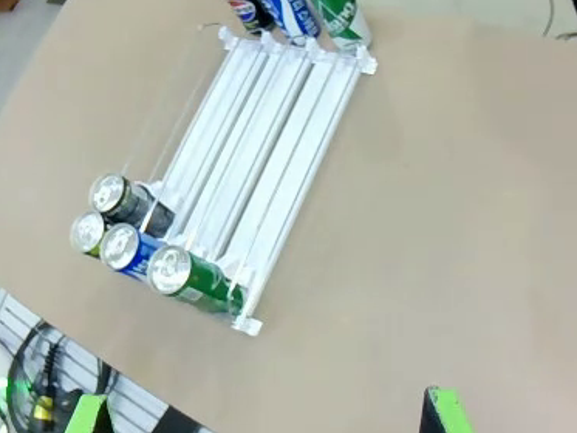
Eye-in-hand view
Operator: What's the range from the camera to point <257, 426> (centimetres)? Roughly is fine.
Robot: 61
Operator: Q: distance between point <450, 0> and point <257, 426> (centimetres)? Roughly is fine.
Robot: 163
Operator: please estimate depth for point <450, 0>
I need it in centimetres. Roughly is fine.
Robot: 177
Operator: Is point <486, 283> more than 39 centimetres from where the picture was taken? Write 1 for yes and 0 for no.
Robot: 1
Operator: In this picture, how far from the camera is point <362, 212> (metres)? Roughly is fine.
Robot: 0.65
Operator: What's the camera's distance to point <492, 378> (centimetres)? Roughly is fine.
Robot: 53
